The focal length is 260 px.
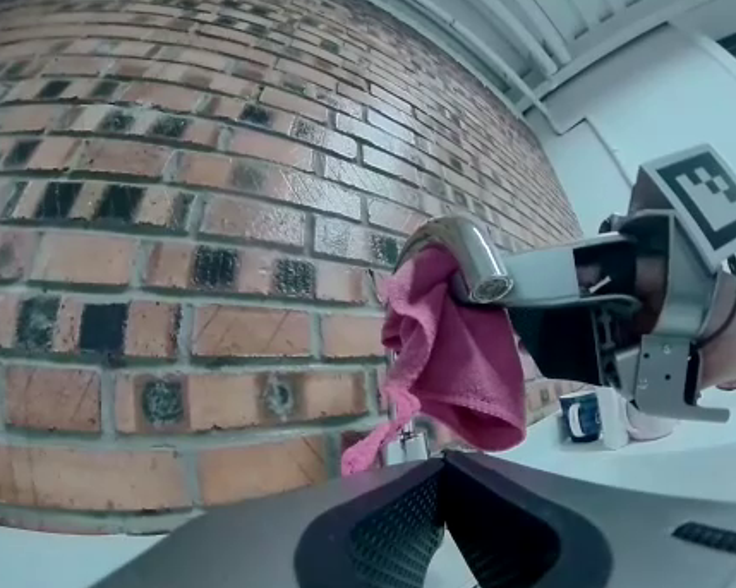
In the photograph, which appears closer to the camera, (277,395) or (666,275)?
(666,275)

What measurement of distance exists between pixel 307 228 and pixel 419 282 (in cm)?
20.8

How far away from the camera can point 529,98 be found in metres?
1.294

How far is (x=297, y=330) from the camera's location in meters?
0.269

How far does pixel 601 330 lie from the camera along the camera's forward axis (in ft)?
0.374

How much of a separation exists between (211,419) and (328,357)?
12.4 centimetres

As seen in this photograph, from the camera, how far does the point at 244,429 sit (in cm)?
21.0

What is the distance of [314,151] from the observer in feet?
1.214

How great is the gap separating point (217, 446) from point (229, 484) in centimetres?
3.4

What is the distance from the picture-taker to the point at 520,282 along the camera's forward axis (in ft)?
0.398

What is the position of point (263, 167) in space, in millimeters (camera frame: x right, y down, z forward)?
(-135, -158, 320)

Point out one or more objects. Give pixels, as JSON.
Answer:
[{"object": "faucet", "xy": [469, 259]}]

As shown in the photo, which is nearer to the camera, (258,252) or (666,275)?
(666,275)

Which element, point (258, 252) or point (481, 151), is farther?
point (481, 151)

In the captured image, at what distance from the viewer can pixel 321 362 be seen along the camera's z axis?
266 millimetres

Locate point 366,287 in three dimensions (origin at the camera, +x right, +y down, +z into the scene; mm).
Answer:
(-2, -9, 327)

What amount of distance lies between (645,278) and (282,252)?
1.027 feet

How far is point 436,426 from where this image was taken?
11.52 inches
